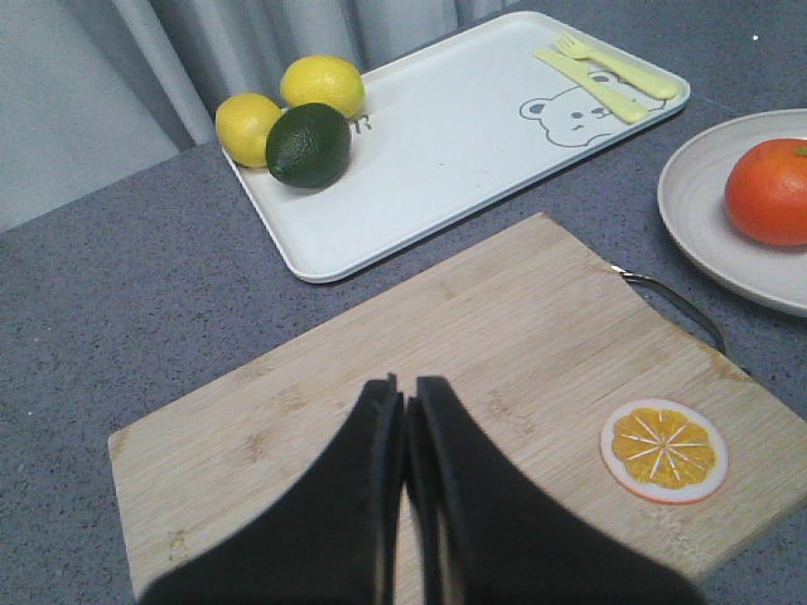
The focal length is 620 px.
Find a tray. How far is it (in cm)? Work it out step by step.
Location: (467, 138)
Opposite edges: (263, 222), (615, 47)
Size in pixels = √((615 − 263)² + (222 − 47)²) = 393 px
True size ≈ 37.9 cm
Distance = focal length × true size / size in pixels = 620 × 37.9 / 393 = 59.8 cm
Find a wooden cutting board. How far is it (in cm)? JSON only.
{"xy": [506, 340], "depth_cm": 38.0}
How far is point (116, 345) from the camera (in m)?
0.47
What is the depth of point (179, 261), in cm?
52.3
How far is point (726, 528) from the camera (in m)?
0.28
